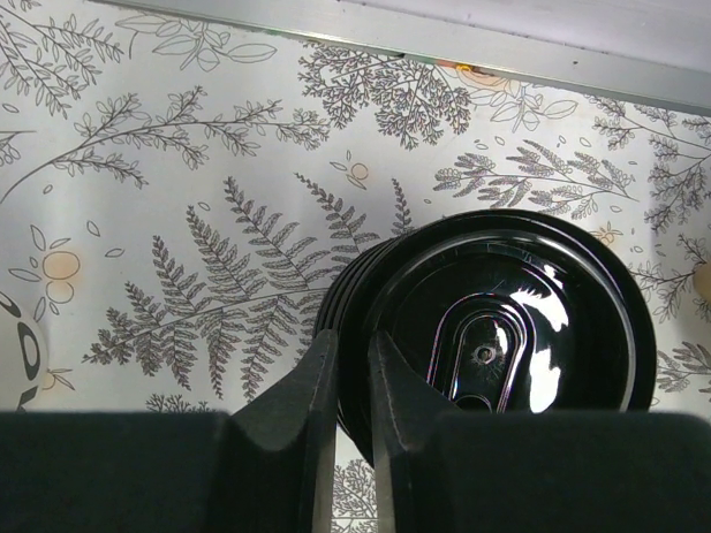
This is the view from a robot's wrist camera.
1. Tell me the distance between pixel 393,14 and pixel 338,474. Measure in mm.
roughly 215 millimetres
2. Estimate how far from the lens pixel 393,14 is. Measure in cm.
24 centimetres or so.
